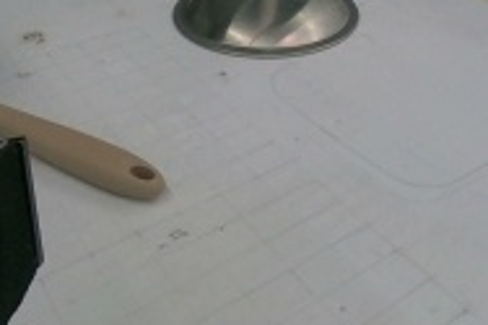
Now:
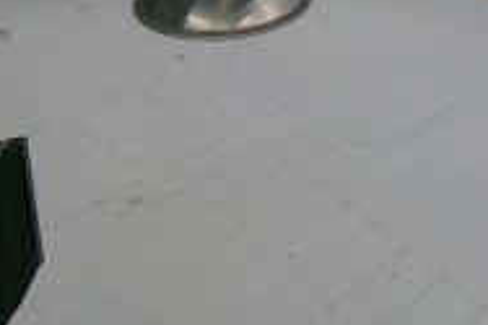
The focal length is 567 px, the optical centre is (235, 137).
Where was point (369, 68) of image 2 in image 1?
[420, 101]
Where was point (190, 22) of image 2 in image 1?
[231, 36]
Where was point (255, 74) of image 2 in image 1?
[300, 98]
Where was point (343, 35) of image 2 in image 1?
[392, 61]
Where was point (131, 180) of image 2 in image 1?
[172, 209]
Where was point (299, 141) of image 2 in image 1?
[348, 178]
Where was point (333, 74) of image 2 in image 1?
[382, 104]
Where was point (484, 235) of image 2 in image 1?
out of view
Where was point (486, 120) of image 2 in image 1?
out of view
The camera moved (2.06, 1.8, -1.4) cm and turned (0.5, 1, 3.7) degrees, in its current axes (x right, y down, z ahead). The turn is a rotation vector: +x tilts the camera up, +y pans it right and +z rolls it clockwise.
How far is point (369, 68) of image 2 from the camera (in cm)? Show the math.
In image 1: (420, 101)
Lens distortion: small
Corrected for the turn = (420, 101) rotated by (-0.5, -1, -3.7) degrees = (406, 95)
Shift in x = 406 - 369 = 37 px
Pixels from centre = 406 - 235 = 171 px
Depth = (focal length × move right - pixels from centre × move ahead) / shift = (567 × 2.06 - 171 × (-1.4)) / 37 = (1168.02 - (-239.4)) / 37 = 1407.42 / 37 = 38.0 cm
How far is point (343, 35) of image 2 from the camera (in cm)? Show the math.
In image 1: (392, 61)
Lens distortion: small
Corrected for the turn = (392, 61) rotated by (-0.5, -1, -3.7) degrees = (376, 57)
Shift in x = 376 - 343 = 33 px
Pixels from centre = 376 - 235 = 141 px
Depth = (focal length × move right - pixels from centre × move ahead) / shift = (567 × 2.06 - 141 × (-1.4)) / 33 = (1168.02 - (-197.4)) / 33 = 1365.42 / 33 = 41.4 cm
